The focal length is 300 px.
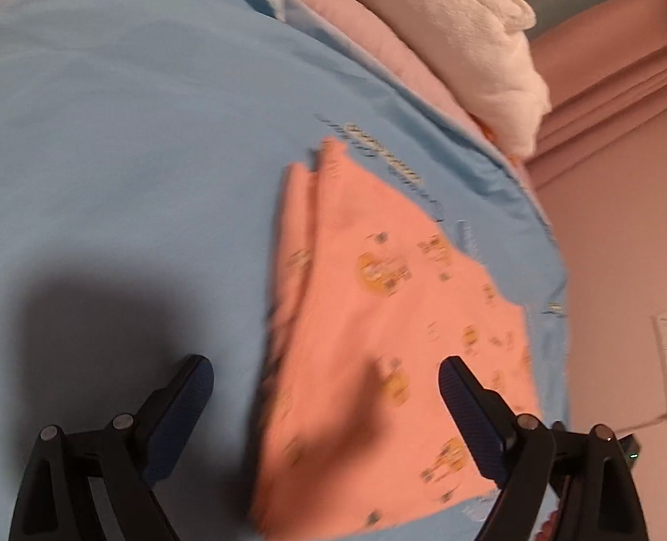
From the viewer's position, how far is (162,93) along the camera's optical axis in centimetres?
14.2

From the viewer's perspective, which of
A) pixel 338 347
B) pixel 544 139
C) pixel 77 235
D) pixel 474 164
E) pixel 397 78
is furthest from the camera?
pixel 544 139

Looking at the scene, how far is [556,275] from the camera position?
2.034 ft

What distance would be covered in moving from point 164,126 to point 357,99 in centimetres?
22.4

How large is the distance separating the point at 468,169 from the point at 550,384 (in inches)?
18.50

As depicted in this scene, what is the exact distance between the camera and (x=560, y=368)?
1.765 ft

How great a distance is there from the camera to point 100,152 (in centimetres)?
10.7

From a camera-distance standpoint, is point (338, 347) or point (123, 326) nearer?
point (123, 326)

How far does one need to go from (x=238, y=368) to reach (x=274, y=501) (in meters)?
0.063

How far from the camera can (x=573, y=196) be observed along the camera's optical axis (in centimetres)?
112.5

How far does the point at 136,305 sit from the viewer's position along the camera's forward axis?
102mm

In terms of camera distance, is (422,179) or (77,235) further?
(422,179)

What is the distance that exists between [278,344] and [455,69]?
45.0 centimetres

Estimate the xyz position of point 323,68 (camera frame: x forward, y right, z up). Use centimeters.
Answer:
(26.6, -1.0, 21.3)

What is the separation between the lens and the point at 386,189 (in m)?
0.242

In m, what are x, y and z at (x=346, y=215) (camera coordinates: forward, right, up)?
(0.200, 0.009, 0.037)

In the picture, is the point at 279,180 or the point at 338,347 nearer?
the point at 338,347

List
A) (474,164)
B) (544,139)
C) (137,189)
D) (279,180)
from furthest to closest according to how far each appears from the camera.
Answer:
(544,139) → (474,164) → (279,180) → (137,189)

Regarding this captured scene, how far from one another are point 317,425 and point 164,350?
78mm

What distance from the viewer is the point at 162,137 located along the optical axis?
5.31 inches

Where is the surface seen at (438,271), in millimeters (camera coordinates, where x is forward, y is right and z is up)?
(258, 94, -1)

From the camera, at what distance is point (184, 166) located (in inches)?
5.48

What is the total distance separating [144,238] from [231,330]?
2.26 inches
